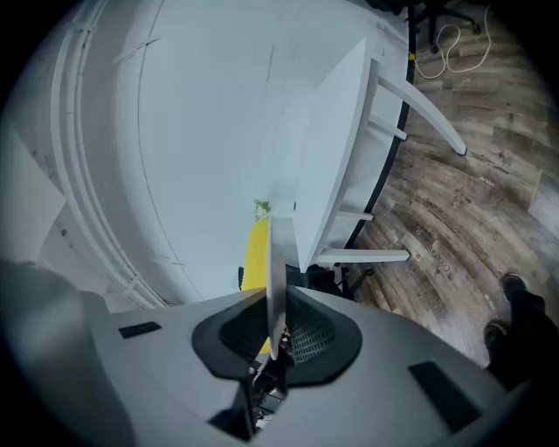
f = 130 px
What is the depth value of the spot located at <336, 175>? About 37.6 cm.
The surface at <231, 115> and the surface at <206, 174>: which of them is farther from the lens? The surface at <206, 174>.
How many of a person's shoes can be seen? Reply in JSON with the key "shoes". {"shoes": 2}
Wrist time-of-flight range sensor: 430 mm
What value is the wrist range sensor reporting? 430 mm
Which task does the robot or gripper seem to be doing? Handling a thin flat panel
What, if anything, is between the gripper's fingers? A thin, pale, flat panel appears to be between the gripper's dark fingers.
